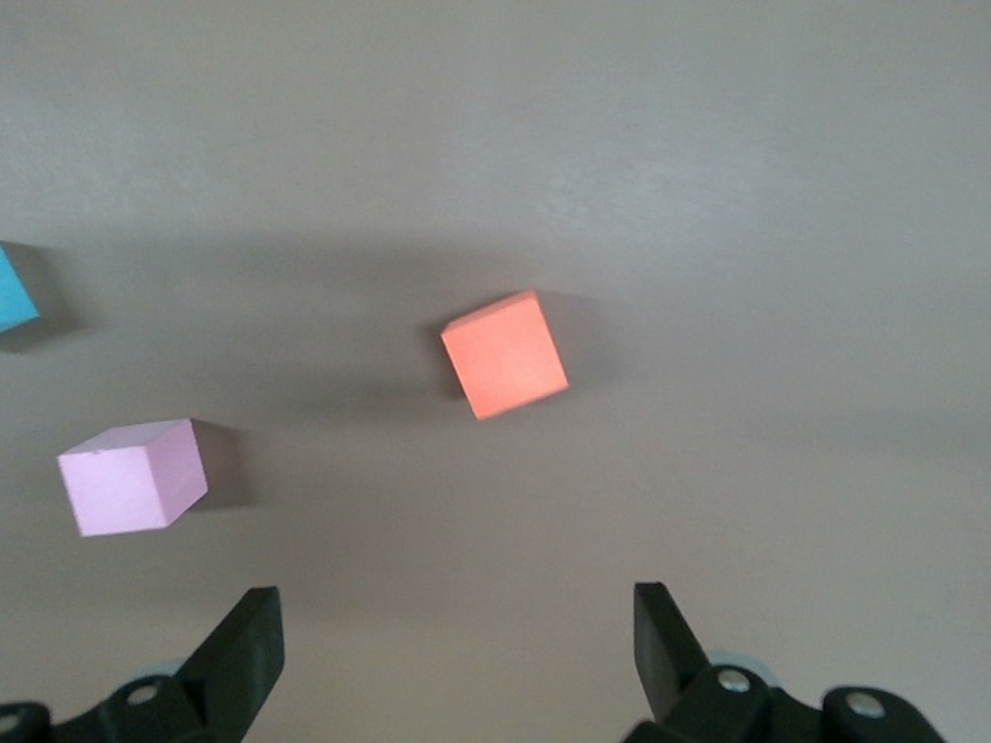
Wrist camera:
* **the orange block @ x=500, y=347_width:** 6.3 centimeters
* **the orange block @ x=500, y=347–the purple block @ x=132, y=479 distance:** 26.1 centimeters
